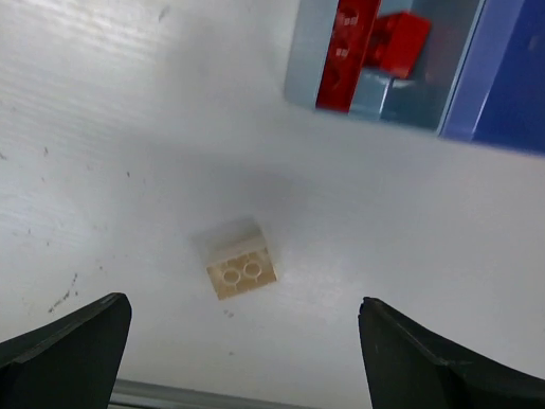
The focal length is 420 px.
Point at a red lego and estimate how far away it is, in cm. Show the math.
Position in the image: (398, 37)
Endpoints: (371, 34), (422, 51)
Size in pixels = √((422 − 371)² + (51 − 34)²) = 54 px
Real size ≈ 3.0 cm
Depth = focal length × real size ÷ size in pixels = 420 × 3.0 ÷ 54 = 23.3 cm
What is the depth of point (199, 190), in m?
0.29
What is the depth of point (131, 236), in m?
0.29
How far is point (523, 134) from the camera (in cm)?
25.6
